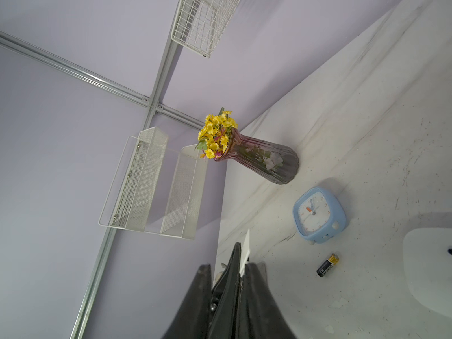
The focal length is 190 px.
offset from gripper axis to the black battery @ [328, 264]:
Right 7.6 inches, down 9.0 inches
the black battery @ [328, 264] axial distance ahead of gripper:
7.2 inches
